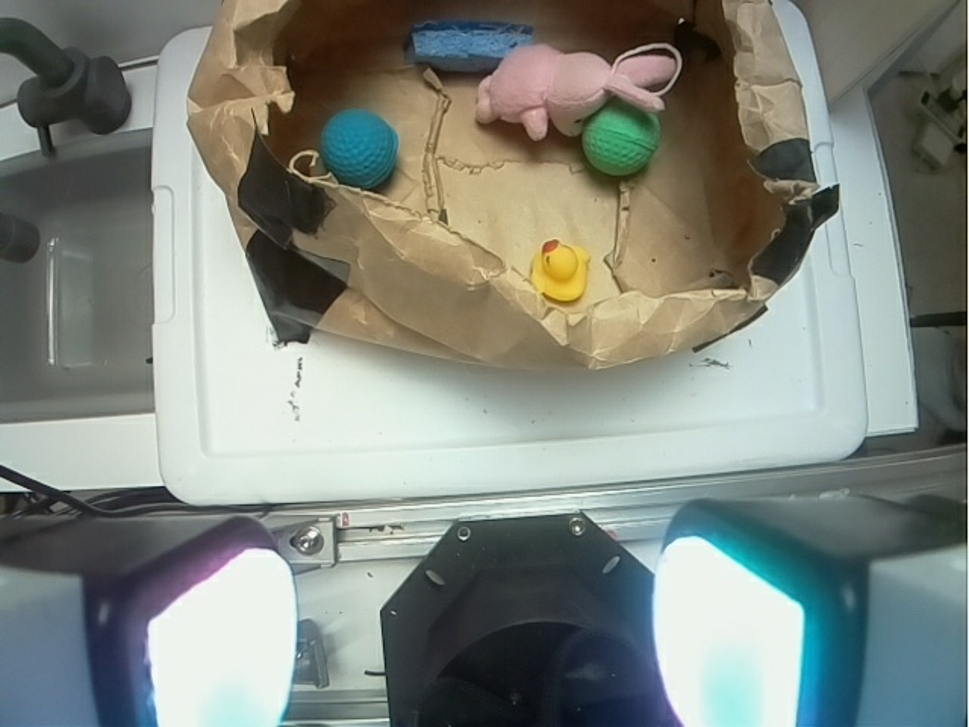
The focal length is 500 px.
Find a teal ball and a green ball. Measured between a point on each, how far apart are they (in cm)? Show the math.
Teal ball: pixel (359, 149), depth: about 25.4 cm
Green ball: pixel (621, 138), depth: about 25.1 cm
Difference across the image: about 13.5 cm
Depth difference = 25.4 - 25.1 = 0.3 cm
Straight-line distance = sqrt(difference across the image^2 + depth difference^2) = sqrt(13.5^2 + 0.3^2) = 13.5 cm
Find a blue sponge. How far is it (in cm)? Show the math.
Location: (471, 43)
Opposite edges: (406, 44), (515, 48)
Span in the image = sqrt((515 - 406)^2 + (48 - 44)^2) = 109 px
True span: about 6.1 cm
Distance from the camera = focal length * true span / span in the image = 500 * 6.1 / 109 = 28.0 cm
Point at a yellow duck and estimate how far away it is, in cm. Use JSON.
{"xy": [560, 270], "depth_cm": 26.7}
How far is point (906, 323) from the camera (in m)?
0.280
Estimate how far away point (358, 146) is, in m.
0.253
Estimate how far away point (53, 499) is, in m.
0.276
